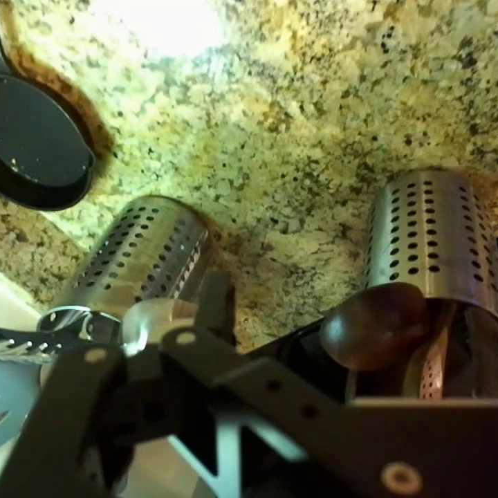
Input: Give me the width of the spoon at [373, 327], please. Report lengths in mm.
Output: Roughly 52 mm.
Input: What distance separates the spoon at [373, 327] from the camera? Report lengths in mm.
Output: Roughly 337 mm.
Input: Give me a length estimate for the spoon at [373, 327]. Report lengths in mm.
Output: Roughly 76 mm.
